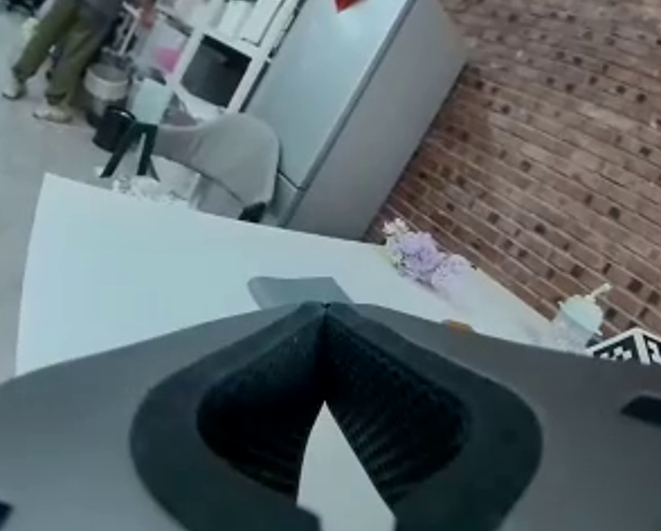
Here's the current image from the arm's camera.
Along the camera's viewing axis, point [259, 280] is 42.0 cm out.
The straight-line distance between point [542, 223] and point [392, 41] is 87.2 cm.
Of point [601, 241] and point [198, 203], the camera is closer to point [601, 241].
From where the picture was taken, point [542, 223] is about 117.9 cm away.
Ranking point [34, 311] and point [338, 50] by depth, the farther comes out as point [338, 50].
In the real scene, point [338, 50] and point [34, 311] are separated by 113.5 cm, point to point.
